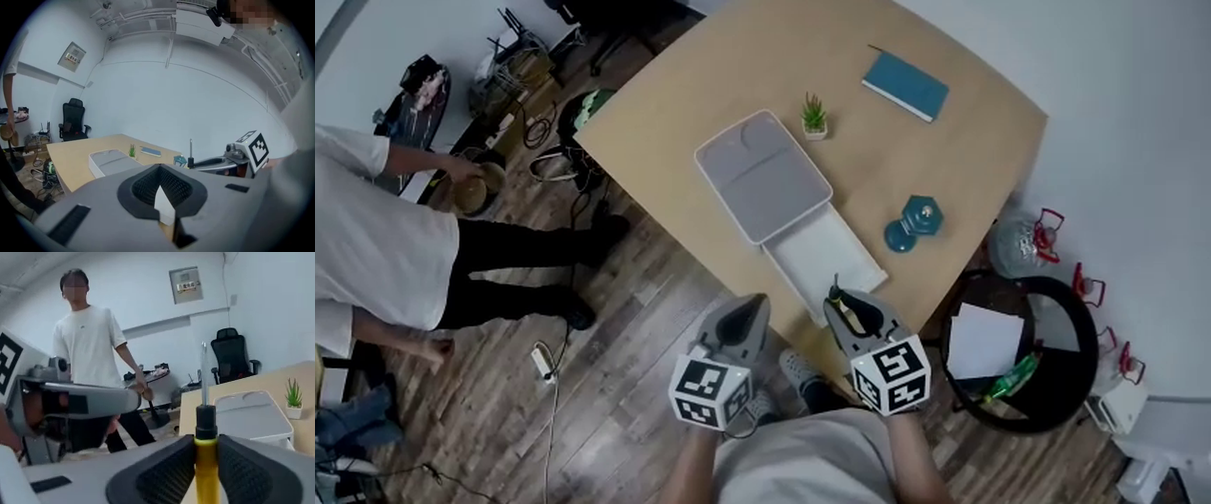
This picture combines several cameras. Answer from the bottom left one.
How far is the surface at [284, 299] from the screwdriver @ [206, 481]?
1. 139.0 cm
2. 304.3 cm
1
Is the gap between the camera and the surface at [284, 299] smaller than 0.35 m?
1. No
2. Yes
1
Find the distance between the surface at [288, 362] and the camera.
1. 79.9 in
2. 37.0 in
2
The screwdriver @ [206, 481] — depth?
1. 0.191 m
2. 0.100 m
2
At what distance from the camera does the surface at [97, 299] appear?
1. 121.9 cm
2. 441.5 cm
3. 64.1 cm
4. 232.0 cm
4
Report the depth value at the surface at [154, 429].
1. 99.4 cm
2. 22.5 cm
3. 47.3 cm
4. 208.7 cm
4
